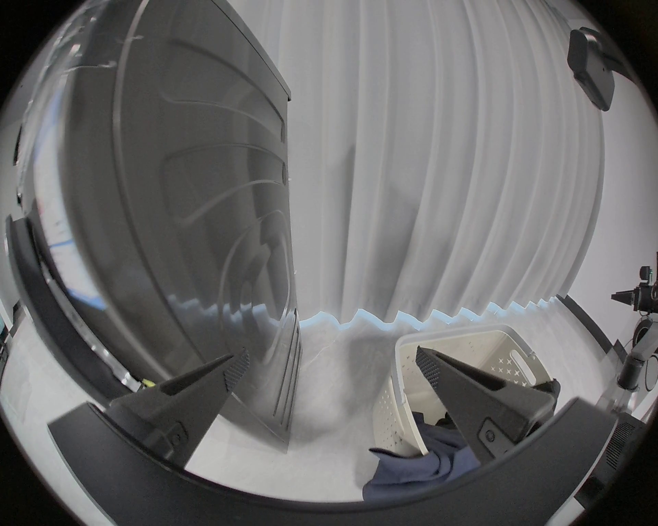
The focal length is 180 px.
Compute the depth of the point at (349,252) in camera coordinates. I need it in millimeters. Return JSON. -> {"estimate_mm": 623}
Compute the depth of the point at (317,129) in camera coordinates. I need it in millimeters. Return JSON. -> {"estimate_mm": 488}
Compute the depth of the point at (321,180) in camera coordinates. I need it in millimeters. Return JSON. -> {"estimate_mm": 578}
